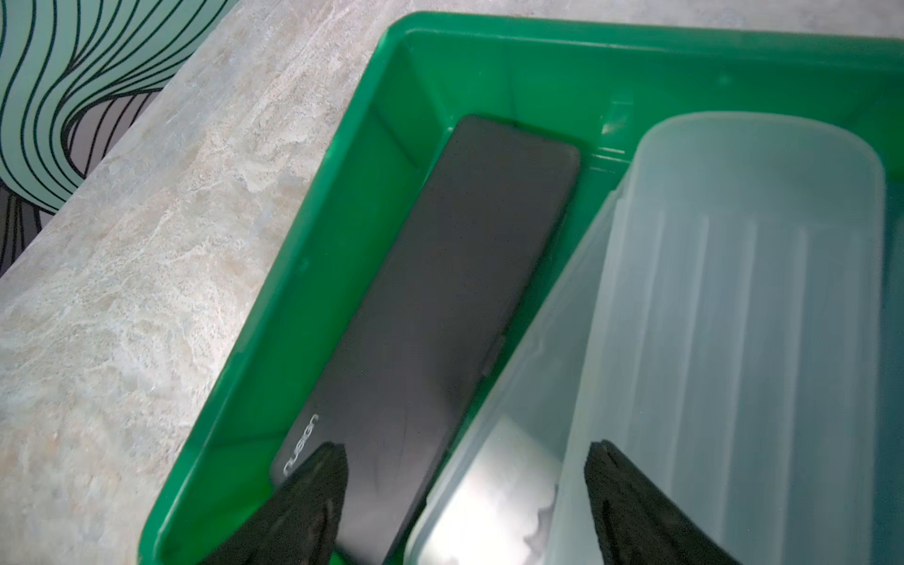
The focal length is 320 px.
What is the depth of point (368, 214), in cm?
16.4
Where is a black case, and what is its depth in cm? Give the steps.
Position in the image: (419, 346)
Edge pixels: (363, 299), (490, 368)
Size in pixels = sqrt((490 - 363)**2 + (368 - 299)**2) = 145 px
Actual size ~ 7.1 cm
Depth = focal length * actual size / size in pixels = 320 * 7.1 / 145 = 15.7 cm
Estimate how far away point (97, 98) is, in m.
0.334
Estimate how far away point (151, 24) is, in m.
0.314
